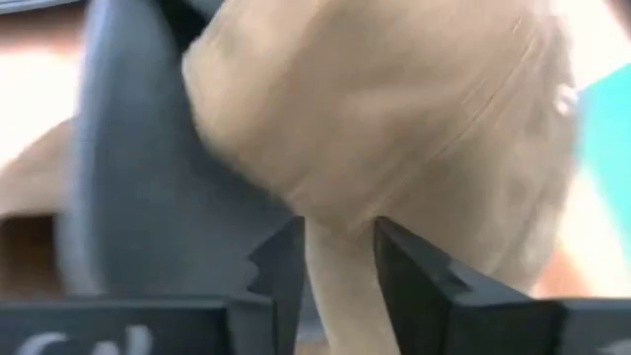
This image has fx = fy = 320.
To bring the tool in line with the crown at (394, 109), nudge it right.
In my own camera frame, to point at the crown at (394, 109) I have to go up.
